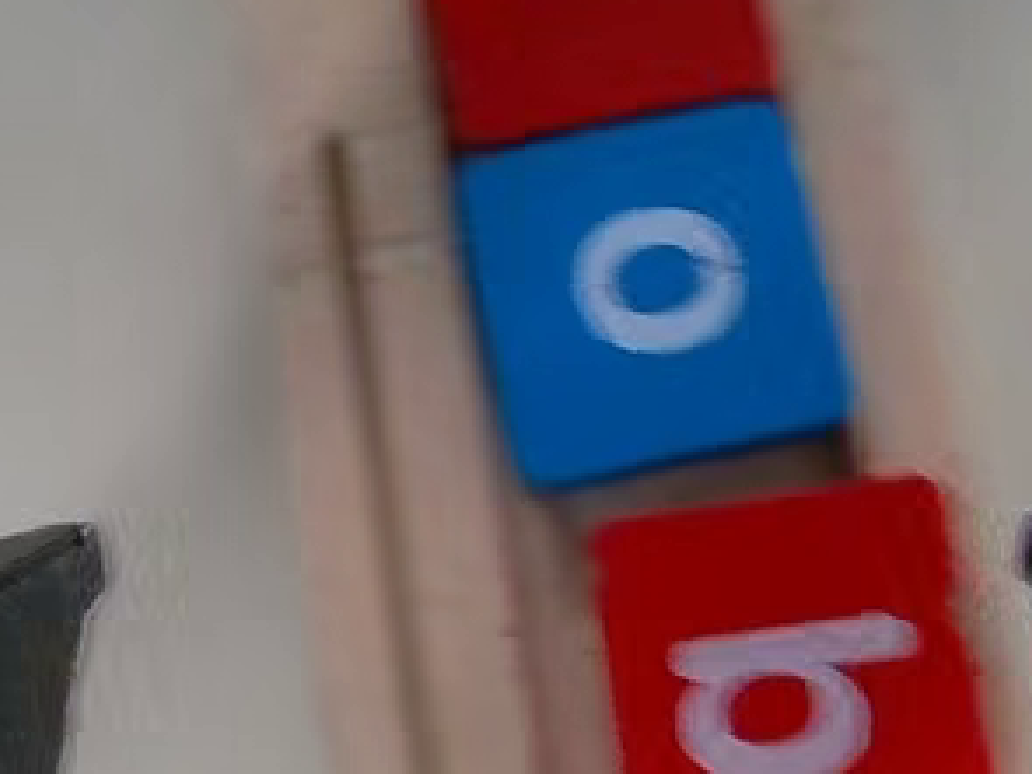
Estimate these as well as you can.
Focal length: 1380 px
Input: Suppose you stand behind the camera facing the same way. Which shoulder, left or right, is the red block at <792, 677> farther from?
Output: left
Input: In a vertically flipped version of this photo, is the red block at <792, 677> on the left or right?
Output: right
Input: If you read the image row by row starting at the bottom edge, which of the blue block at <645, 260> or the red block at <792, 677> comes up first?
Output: the red block
